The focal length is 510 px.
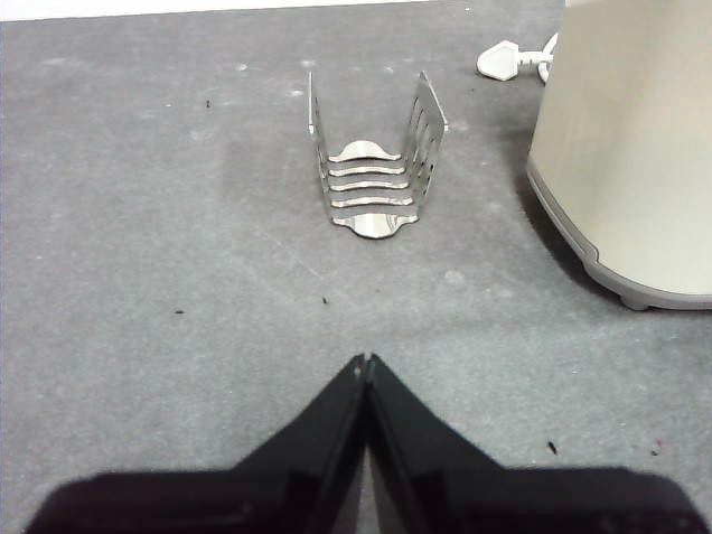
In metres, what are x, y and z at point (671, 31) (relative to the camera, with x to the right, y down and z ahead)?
(0.113, -0.084, 0.181)

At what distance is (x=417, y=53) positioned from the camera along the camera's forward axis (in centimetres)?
53.1

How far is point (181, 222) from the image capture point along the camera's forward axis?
1.032ft

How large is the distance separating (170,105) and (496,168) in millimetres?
278

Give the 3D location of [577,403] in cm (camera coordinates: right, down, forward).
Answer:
(9.4, 5.8, 21.6)

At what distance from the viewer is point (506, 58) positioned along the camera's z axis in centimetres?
47.1

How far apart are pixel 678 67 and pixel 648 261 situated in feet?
0.27

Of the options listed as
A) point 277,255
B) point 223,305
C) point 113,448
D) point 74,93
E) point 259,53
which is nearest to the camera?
point 113,448

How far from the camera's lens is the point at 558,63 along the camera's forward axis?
273mm

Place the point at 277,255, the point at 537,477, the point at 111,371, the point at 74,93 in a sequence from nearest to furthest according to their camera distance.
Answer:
1. the point at 537,477
2. the point at 111,371
3. the point at 277,255
4. the point at 74,93

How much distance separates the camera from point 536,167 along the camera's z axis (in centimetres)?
30.1

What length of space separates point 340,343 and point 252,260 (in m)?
0.08

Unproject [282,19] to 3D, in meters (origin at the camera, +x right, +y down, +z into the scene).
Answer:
(-0.088, -0.298, 0.618)

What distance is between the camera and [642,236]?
0.22 meters

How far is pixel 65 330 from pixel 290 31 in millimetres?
451

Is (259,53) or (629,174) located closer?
(629,174)

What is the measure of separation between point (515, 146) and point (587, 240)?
155 millimetres

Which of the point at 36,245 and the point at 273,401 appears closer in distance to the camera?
the point at 273,401

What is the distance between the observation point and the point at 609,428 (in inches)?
8.15

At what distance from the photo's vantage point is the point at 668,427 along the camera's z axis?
0.21 m

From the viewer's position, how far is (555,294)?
10.38 inches

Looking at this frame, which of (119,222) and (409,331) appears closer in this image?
(409,331)

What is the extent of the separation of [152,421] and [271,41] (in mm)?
465
